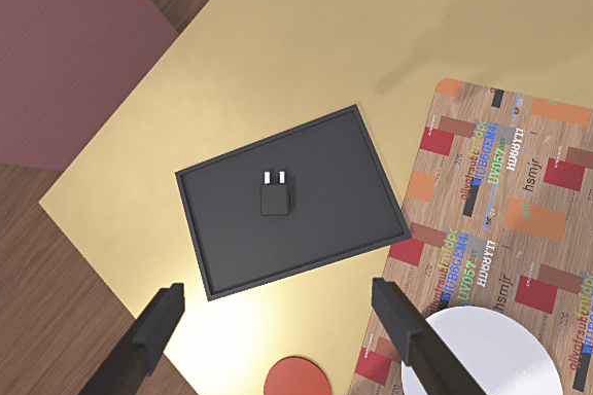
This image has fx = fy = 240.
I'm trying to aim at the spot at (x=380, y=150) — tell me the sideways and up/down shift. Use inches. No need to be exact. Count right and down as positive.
+6, -2
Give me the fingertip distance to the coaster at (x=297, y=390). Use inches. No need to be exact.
12
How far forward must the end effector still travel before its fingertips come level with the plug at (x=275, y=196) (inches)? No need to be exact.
9
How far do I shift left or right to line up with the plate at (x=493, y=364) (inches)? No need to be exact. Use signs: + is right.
+10
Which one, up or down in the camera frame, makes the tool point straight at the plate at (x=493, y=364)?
down
